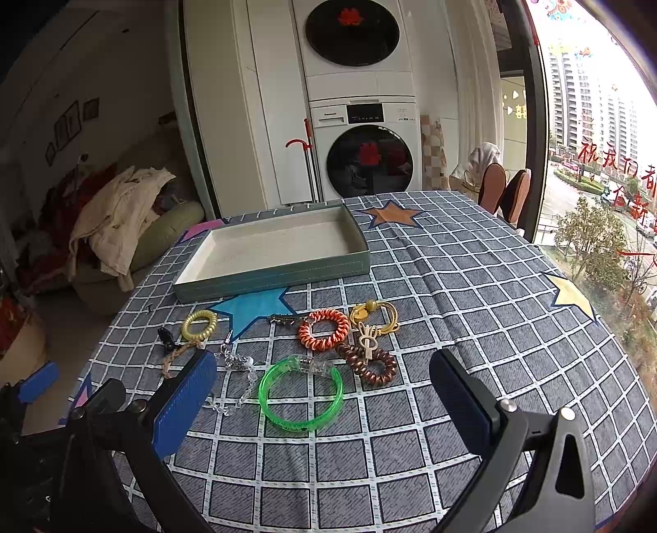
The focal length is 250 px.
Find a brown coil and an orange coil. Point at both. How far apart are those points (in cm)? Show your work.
Brown coil: at (354, 354), depth: about 21.1 cm
Orange coil: at (318, 345), depth: about 24.6 cm
Gap in the image plane: about 3.2 cm
Depth gap = 24.6 - 21.1 = 3.5 cm
Distance = sqrt(gap in the image plane^2 + depth gap^2) = sqrt(3.2^2 + 3.5^2) = 4.7 cm
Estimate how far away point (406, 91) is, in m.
1.03
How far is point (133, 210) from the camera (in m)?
0.93
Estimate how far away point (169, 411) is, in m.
0.06
